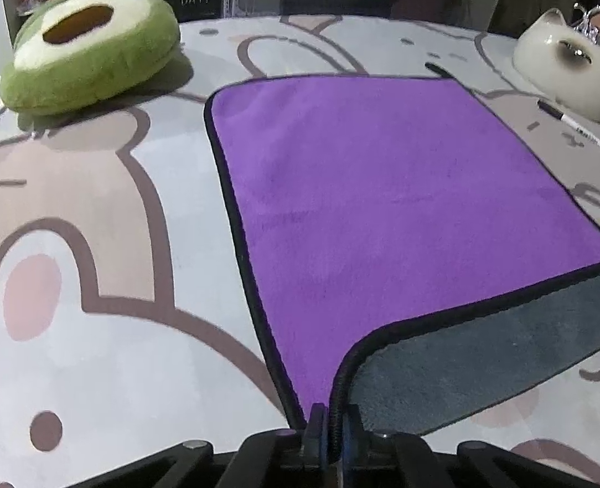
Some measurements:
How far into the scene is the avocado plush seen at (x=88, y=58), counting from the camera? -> 29.2 cm
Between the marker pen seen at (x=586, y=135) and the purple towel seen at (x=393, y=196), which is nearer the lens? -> the purple towel
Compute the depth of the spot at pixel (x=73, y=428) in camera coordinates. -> 16.7 cm
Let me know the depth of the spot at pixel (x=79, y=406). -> 17.5 cm
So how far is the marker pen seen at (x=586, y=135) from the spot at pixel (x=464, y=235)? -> 32.7 cm
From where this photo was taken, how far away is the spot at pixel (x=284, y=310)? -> 21.7 cm
